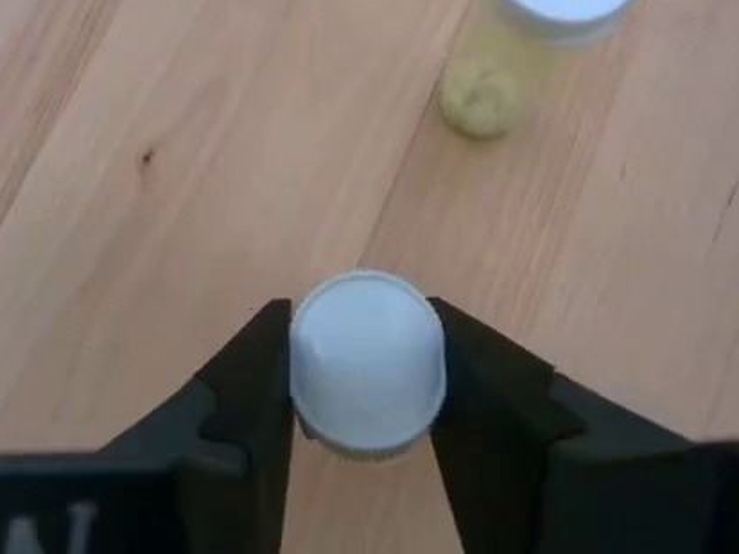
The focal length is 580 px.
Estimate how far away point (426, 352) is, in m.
0.085
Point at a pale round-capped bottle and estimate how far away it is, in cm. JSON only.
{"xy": [363, 355], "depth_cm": 8.4}
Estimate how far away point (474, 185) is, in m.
0.147
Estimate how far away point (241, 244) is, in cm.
14.7
